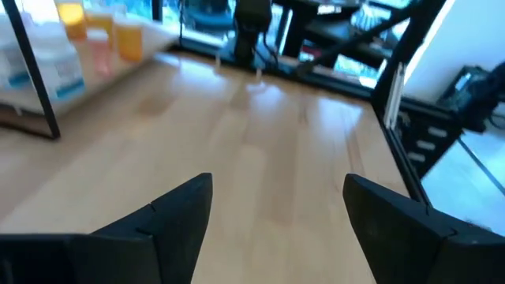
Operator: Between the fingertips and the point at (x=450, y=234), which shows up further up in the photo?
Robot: the fingertips
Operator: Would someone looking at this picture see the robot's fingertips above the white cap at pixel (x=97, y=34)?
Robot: no
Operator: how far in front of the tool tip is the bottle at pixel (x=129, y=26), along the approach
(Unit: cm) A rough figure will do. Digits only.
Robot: 36
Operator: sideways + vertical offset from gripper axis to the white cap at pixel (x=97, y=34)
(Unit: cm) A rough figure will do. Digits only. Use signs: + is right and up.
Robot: -24, 8
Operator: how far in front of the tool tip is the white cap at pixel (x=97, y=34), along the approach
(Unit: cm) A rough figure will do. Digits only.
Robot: 31
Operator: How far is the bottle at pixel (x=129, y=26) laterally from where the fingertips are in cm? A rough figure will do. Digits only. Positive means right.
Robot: -22
